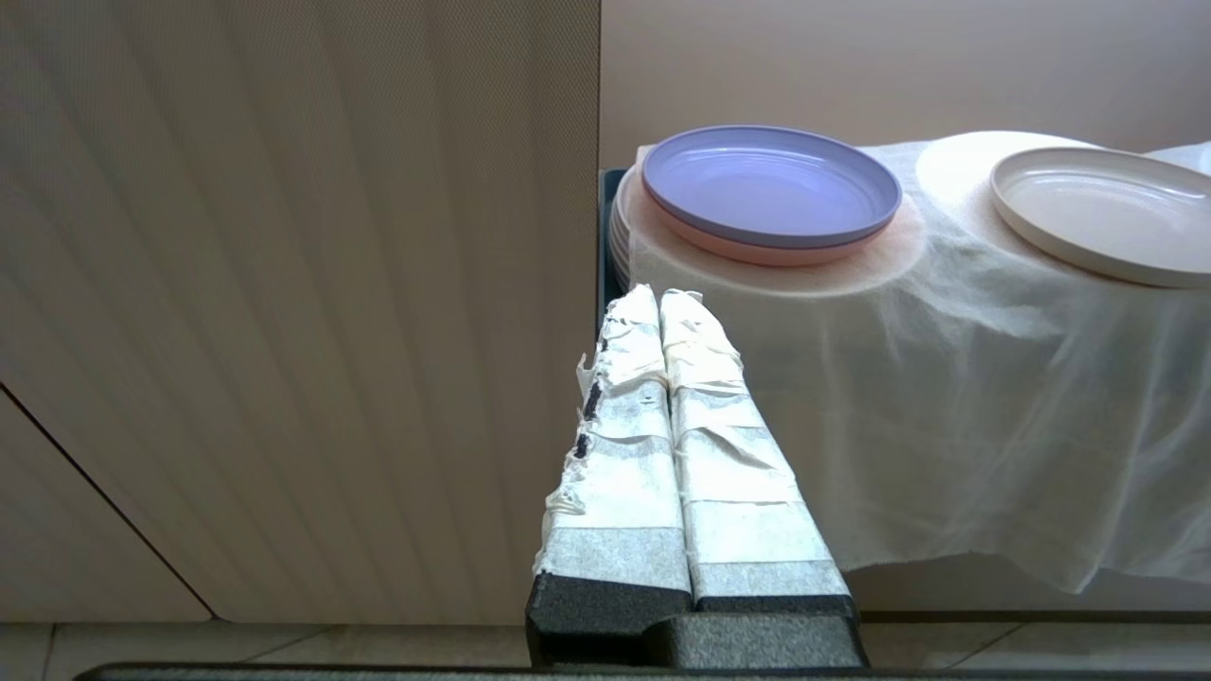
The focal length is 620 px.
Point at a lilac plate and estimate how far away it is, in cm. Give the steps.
Location: (776, 187)
Endpoints: (644, 172), (900, 202)
Size in the image = √((900 - 644)² + (202 - 172)²) = 258 px
Physical size ≈ 19.4 cm
Distance from the camera = focal length · physical size / size in the image = 620 · 19.4 / 258 = 46.6 cm
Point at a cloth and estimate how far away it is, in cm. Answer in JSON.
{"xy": [981, 379], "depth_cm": 44.0}
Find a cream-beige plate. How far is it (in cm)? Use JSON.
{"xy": [1108, 206], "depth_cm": 50.9}
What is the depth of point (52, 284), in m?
0.366
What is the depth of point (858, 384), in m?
0.432
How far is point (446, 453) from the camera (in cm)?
46.6
